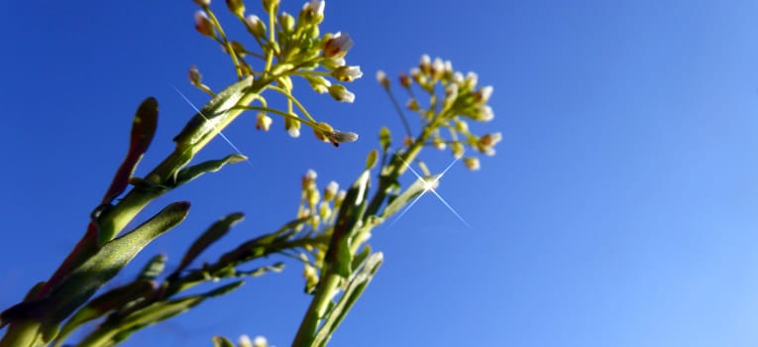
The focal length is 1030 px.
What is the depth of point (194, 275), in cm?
12.5
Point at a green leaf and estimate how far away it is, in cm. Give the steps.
Location: (107, 264)
Opposite edges: (44, 319), (188, 202)
Span in the image = sqrt((188 - 44)**2 + (319 - 202)**2) = 186 px
Physical span ~ 1.7 cm
Distance = focal length * physical span / span in the image = 1030 * 1.7 / 186 = 9.4 cm
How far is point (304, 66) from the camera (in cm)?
11.5
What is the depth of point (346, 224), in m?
0.131
